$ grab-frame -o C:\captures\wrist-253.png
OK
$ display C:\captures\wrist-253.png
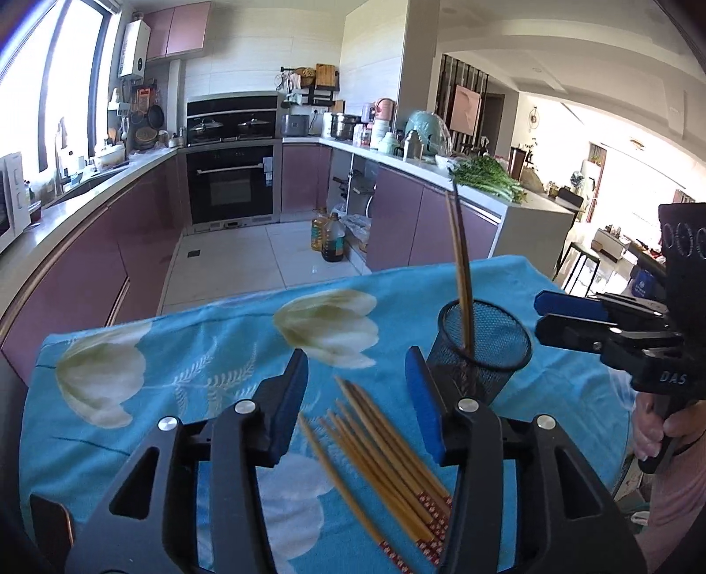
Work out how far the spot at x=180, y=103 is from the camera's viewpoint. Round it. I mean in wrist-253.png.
about 1.8 metres

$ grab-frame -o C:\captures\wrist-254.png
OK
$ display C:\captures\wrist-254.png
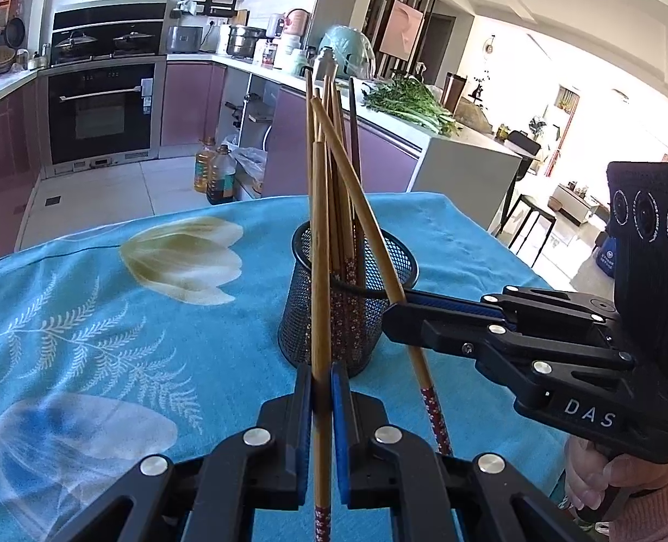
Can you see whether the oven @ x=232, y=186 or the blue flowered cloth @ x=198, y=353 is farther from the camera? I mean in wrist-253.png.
the oven

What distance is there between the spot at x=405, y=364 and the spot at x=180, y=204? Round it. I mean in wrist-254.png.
about 1.8 metres

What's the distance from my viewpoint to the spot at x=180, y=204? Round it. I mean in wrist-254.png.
about 1.7 metres

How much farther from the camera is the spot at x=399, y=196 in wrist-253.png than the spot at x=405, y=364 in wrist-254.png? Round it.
1.0 metres

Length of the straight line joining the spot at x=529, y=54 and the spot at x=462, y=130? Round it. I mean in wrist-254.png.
about 5.0 metres

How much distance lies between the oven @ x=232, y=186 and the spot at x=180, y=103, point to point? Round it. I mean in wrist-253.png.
about 1.1 metres

